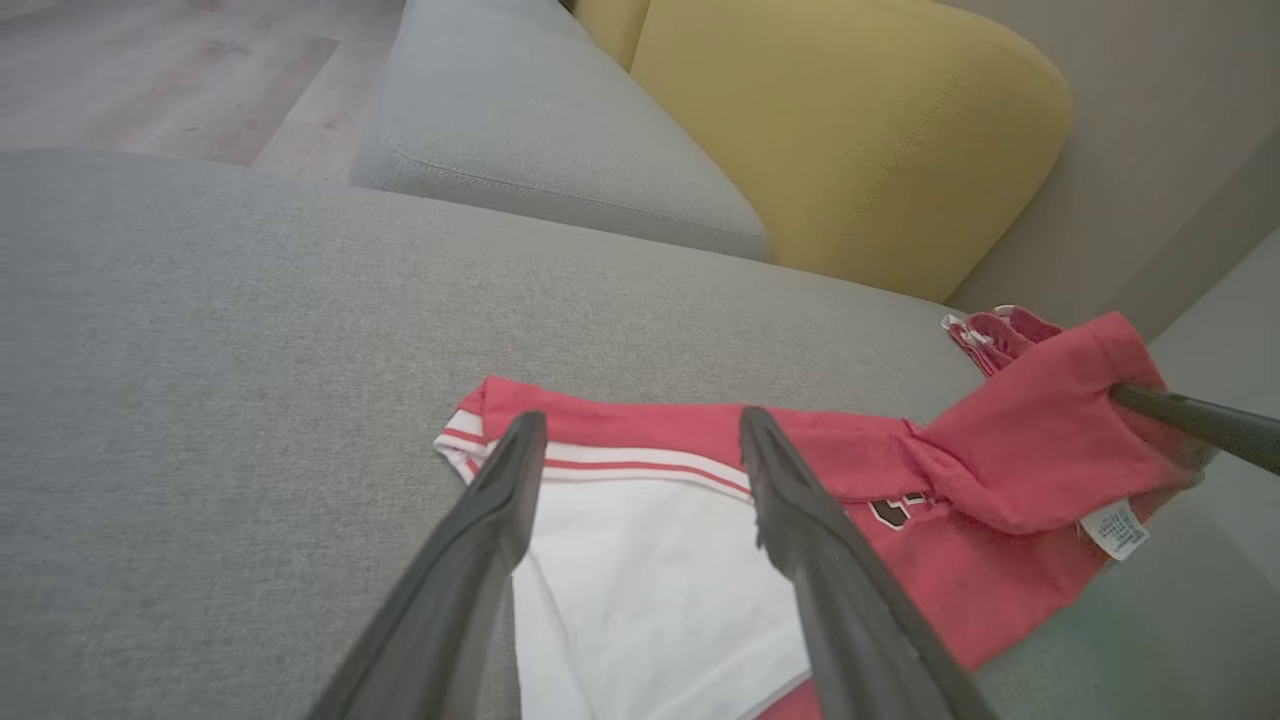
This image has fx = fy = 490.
Figure out whether the white sleeve or the white label is nearer the camera.
Answer:
The white sleeve.
Planning a pinch grasp on the white label: how wide is it? Answer in cm.
Answer:
2.5 centimetres.
Distance of the yellow cushion from the lens? Answer in cm.
Answer:
67.3 centimetres.
How far is the yellow cushion from the white sleeve? Answer in cm.
Answer:
71.4 centimetres.
